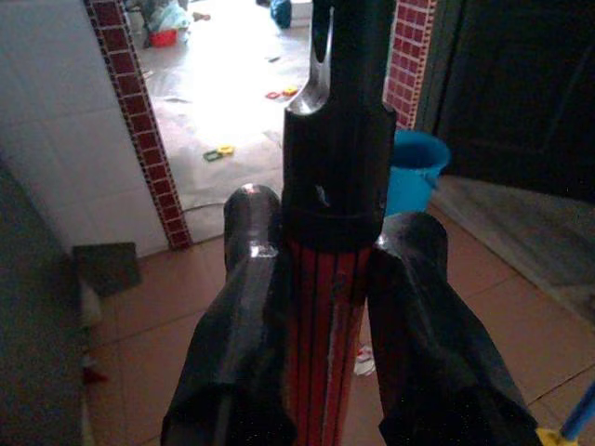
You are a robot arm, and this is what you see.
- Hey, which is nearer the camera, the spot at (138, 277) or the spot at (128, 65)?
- the spot at (128, 65)
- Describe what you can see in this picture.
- Your dark gripper is around a red, striped shaft with a black top, above a tiled floor, with a blue bucket by a doorway that opens onto a brighter area with scattered items.
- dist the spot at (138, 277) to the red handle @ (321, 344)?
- about 109.6 cm
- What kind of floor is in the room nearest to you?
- A tiled floor
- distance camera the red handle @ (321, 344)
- about 9.6 cm
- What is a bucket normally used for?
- Carrying or holding water
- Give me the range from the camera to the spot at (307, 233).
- about 7.9 cm
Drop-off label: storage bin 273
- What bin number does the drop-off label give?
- 273
